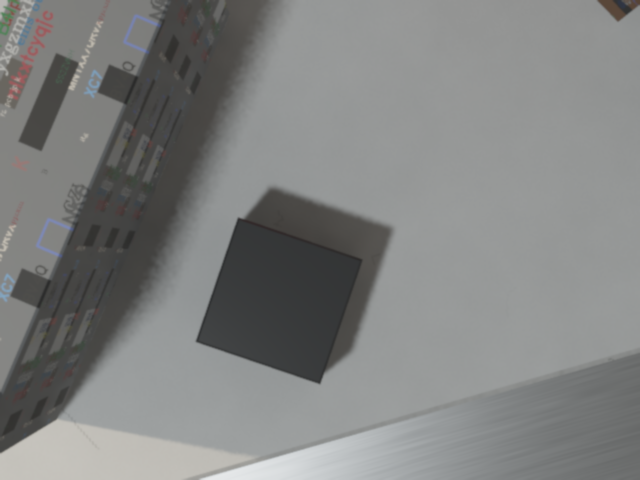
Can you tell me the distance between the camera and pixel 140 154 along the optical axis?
665 mm

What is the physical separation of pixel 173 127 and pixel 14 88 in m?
0.164

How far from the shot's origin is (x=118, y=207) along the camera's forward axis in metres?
0.667

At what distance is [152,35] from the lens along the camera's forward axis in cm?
57.4

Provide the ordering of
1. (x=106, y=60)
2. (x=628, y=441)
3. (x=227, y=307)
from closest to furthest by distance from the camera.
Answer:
(x=106, y=60)
(x=227, y=307)
(x=628, y=441)

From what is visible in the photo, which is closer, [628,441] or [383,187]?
[383,187]

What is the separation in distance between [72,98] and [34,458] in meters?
0.229

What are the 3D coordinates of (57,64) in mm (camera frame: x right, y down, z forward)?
(-71, -47, 574)

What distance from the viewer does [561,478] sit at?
4.614 feet

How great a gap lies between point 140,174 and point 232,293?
58mm

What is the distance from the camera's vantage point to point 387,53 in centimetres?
76.9

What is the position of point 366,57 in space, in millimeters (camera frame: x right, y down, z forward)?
(17, -66, 769)

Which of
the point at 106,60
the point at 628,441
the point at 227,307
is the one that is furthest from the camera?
the point at 628,441

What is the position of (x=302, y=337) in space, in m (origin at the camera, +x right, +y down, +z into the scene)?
(-0.006, 0.033, 0.723)

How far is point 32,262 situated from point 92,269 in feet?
0.310

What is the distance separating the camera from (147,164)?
2.298 ft

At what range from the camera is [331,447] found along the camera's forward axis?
4.614ft

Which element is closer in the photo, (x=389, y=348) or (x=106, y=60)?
(x=106, y=60)

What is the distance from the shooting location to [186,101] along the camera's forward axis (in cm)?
74.3

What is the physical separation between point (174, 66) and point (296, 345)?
0.118 meters

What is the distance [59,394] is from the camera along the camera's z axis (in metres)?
0.735

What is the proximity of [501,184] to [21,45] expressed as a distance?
0.245 m

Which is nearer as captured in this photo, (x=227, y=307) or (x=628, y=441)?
(x=227, y=307)
